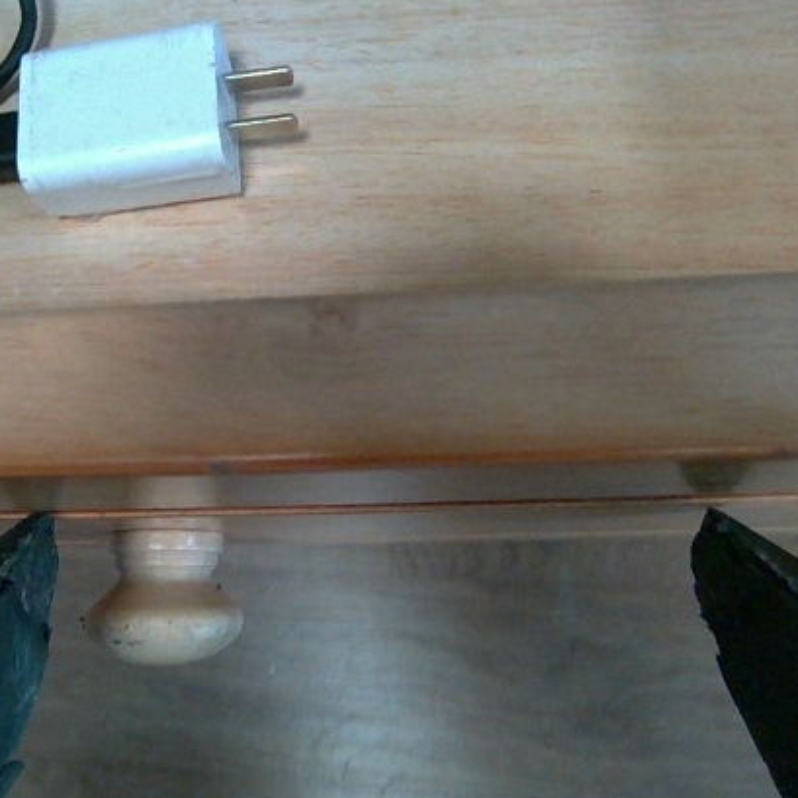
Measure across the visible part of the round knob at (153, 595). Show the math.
Physical size ≈ 1.6 cm
Opposite edges: (99, 598), (224, 592)
Size in pixels = √((224 - 99)² + (598 - 592)²) = 125 px
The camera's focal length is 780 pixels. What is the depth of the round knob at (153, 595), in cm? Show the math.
Depth = focal length × physical size / size in pixels = 780 × 1.6 / 125 = 10.0 cm
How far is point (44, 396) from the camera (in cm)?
8.1
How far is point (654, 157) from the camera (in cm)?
16.1
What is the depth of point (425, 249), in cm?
15.8
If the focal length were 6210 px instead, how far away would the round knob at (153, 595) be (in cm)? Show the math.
Depth = focal length × physical size / size in pixels = 6210 × 1.6 / 125 = 79.5 cm
